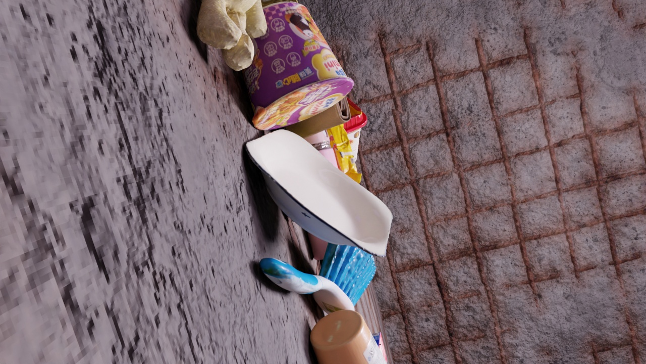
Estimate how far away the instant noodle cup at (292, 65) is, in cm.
48.0
